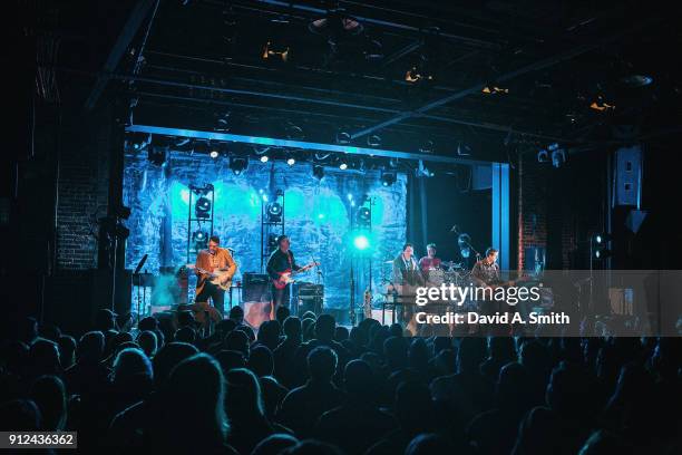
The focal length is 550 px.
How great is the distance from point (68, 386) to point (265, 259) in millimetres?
12716

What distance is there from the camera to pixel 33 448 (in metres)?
2.10

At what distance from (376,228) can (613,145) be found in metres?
7.38

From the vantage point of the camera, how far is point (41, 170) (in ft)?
31.4

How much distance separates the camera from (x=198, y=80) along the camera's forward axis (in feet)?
33.0

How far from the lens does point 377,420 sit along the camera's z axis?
310cm

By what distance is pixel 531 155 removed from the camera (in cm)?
1466

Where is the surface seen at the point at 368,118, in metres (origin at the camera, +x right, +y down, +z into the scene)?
(0.60, -2.38, 12.09)

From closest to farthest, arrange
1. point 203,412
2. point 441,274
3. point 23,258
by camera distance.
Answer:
point 203,412, point 23,258, point 441,274

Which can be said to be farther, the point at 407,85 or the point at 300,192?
the point at 300,192

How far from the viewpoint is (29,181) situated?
9344mm

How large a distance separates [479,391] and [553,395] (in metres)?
0.88

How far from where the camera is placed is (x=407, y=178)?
18641 mm

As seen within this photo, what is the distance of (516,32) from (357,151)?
5.54 meters

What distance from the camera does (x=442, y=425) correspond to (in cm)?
282

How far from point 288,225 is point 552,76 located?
29.4 ft

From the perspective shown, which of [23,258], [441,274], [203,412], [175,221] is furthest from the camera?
[175,221]

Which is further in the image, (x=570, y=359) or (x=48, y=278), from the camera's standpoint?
(x=48, y=278)

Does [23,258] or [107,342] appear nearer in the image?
[107,342]

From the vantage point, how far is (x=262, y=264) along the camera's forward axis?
1628cm

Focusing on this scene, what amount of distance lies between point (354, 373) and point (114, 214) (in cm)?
785

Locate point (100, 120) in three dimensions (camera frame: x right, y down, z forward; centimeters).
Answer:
(-443, -196, 1020)

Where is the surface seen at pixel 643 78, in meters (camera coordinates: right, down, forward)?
(4.20, -2.07, 7.67)
